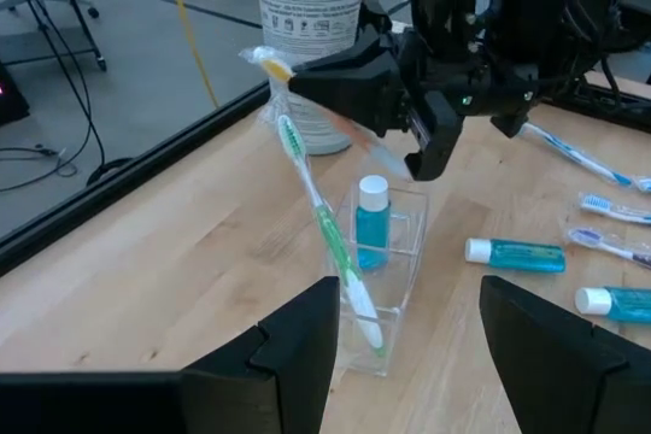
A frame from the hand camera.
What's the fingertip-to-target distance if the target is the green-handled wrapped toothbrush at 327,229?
16.1 cm.
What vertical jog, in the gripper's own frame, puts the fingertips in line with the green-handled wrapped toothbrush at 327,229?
Down: 4.1 cm.
